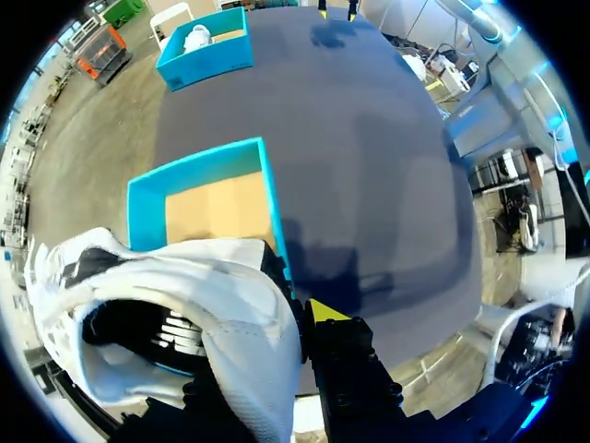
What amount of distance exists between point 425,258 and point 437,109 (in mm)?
556

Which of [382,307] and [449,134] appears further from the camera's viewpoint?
[449,134]

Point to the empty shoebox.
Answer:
(266, 197)

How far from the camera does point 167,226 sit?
1.371ft

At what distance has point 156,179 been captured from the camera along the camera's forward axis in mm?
320

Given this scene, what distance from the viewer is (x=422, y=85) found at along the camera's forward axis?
488mm

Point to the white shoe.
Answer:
[194, 286]

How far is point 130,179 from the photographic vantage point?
1.436ft

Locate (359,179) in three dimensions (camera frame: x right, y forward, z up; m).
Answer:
(0.161, 0.443, 0.112)

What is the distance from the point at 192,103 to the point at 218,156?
34.4cm

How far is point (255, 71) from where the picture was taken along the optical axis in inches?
18.69

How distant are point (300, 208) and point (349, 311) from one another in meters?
0.268

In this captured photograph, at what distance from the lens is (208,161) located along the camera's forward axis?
0.327 metres

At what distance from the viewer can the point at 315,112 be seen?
0.460 metres

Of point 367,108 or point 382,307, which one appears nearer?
point 382,307

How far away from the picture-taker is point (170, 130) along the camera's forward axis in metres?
0.450

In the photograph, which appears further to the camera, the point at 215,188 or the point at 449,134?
the point at 449,134

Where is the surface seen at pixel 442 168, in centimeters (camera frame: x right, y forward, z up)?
(45.8, 45.3, 17.7)

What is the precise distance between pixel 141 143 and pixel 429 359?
7.793 feet
